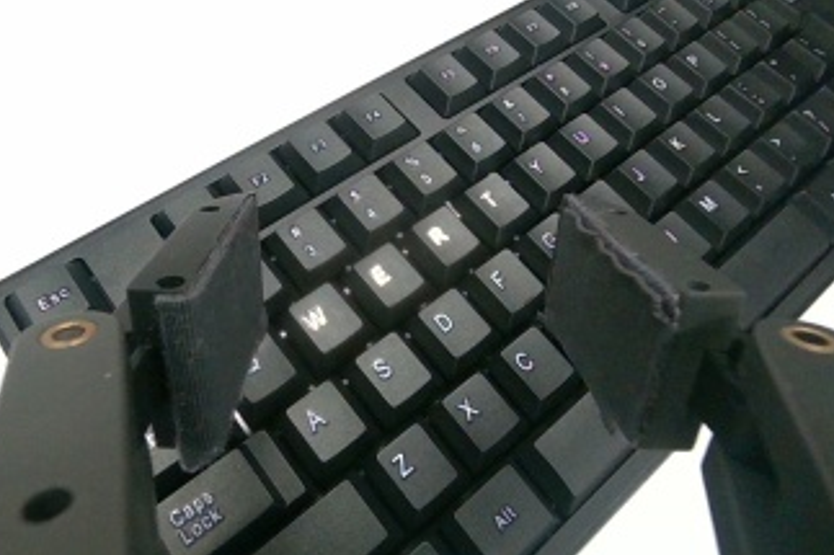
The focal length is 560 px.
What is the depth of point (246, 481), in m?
0.114
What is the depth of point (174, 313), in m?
0.074
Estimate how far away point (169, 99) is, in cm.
18.0
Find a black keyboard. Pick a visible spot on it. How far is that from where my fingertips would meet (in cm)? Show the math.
Where the fingertips would meet: pixel (394, 264), depth ≈ 10.8 cm
Black keyboard: pixel (701, 101), depth ≈ 17.8 cm
Forward = object depth − fingertip depth = 17.8 − 10.8 = 7.0 cm
Right of the fingertips ≈ 10.1 cm
Down from the fingertips ≈ -5.5 cm
Distance = √(forward² + right² + down²) = √(7.0² + 10.1² + (-5.5)²) = 13.5 cm
